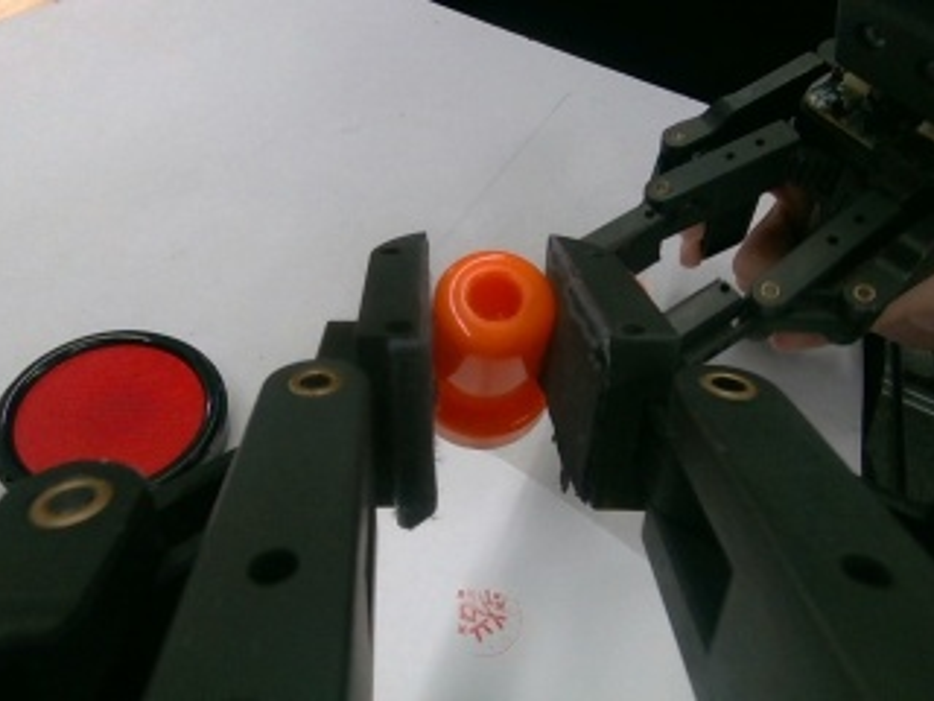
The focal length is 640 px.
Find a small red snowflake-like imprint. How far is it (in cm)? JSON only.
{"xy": [488, 614], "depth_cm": 19.0}
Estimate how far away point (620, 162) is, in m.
0.375
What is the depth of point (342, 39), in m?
0.414
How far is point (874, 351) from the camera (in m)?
0.310
